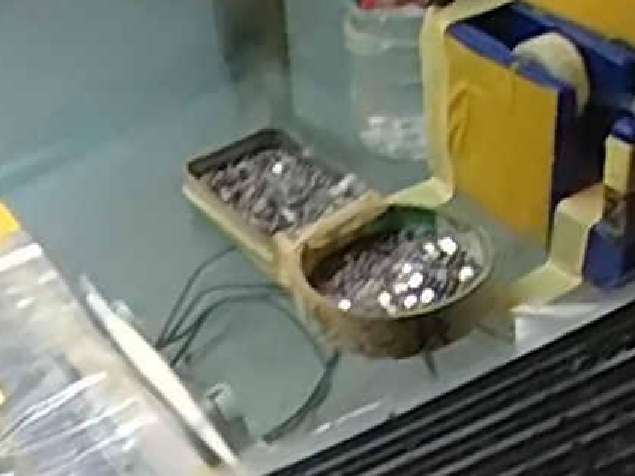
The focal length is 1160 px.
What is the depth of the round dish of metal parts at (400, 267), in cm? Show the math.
Edges: (279, 274), (491, 274)
Actual size ~ 9.1 cm
Size in pixels = 491 - 279 = 212 px
Distance = focal length * actual size / size in pixels = 1160 * 9.1 / 212 = 49.8 cm
